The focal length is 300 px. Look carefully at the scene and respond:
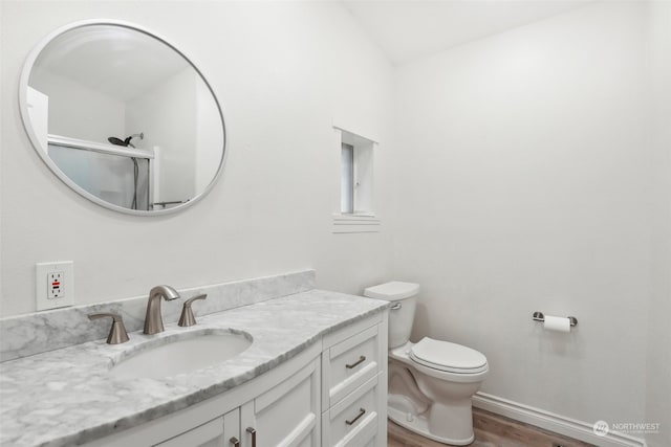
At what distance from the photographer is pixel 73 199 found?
859mm

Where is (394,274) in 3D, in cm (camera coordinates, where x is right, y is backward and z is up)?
(49, -248, -42)

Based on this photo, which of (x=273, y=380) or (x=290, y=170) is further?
(x=290, y=170)

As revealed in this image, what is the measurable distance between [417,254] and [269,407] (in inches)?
71.4

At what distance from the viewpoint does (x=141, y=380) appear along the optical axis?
644 millimetres

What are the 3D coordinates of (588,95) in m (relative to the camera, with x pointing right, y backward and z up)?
(1.50, -1.79, 0.76)

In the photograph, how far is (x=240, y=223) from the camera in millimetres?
1308

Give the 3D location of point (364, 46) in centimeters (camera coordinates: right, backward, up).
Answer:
(20, -213, 126)

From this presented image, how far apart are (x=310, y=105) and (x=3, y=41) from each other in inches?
46.2

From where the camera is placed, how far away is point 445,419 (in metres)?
1.74

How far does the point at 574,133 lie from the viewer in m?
1.82

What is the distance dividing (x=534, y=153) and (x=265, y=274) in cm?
183

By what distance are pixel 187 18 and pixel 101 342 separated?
44.7 inches

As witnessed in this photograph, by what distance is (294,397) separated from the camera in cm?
88

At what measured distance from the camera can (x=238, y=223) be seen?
4.26 feet

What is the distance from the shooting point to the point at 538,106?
1.93 meters

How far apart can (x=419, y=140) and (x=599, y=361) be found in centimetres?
181

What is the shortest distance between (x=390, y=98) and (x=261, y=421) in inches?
93.4

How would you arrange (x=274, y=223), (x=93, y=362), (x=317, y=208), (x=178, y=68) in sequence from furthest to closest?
(x=317, y=208) → (x=274, y=223) → (x=178, y=68) → (x=93, y=362)

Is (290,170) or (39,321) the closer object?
(39,321)

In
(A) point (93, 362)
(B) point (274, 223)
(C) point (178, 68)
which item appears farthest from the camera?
(B) point (274, 223)

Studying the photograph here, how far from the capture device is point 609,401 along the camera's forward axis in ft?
5.59

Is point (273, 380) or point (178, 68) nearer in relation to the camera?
point (273, 380)
